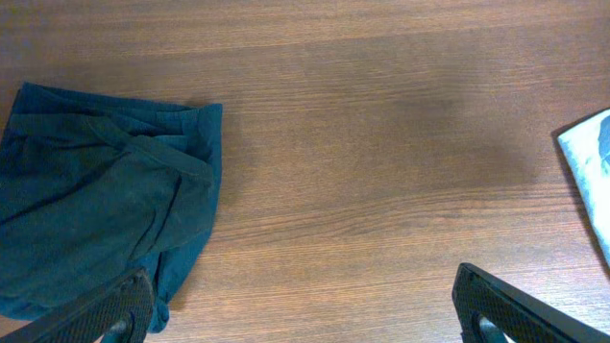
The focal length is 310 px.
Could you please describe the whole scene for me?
A brown wood-grain surface is seen from above, with a dark bluish cloth item on the left. Part of a pale item with a light blue pattern shows at the right edge. The dark tips of a gripper are visible near the bottom corners.
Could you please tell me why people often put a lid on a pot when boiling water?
A lid keeps the heat in, so the water boils faster.
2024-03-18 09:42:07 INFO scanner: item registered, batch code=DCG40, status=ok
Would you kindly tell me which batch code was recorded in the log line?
The recorded batch code is DCG40.
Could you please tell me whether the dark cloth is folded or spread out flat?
Folded, with some creases
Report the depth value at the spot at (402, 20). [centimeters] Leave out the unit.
45.6
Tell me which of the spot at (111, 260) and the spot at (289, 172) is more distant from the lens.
spot at (289, 172)
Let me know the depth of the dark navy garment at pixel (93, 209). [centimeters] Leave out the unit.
30.7
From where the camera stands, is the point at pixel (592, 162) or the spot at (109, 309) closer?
spot at (109, 309)
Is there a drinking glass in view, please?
No, there isn't.
